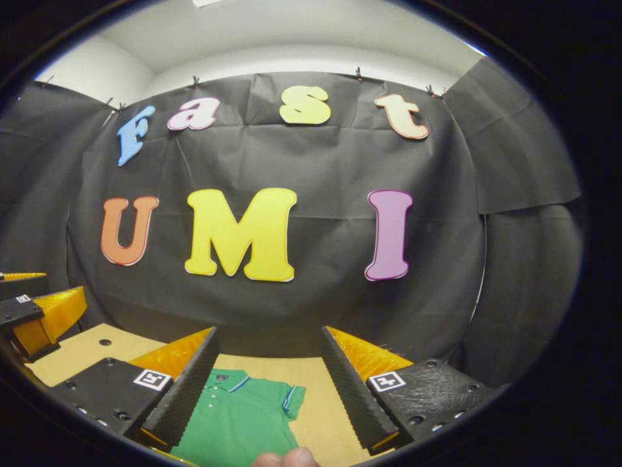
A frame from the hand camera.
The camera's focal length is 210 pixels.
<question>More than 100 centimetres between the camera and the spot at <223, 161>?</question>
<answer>No.</answer>
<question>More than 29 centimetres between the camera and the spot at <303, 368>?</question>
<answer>Yes.</answer>
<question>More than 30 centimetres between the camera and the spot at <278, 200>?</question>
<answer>Yes.</answer>
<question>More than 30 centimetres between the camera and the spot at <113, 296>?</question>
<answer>Yes.</answer>
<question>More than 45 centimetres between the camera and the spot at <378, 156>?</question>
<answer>Yes.</answer>
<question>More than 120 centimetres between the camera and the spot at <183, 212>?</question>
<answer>No.</answer>
